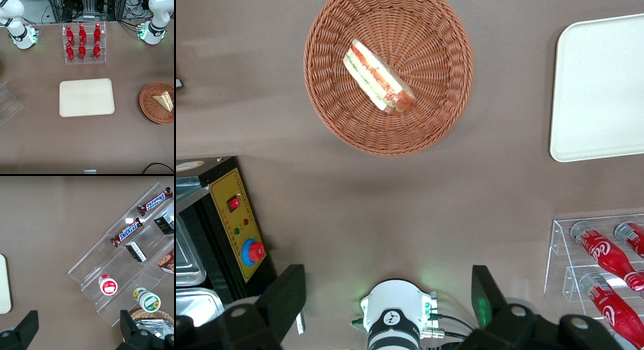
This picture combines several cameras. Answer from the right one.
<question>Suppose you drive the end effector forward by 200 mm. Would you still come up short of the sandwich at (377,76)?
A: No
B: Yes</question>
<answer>B</answer>
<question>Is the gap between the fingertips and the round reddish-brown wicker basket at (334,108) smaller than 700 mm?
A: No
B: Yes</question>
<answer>B</answer>
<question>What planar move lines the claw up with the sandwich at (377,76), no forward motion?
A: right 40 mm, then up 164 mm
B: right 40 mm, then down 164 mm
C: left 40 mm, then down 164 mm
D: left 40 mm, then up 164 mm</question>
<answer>D</answer>
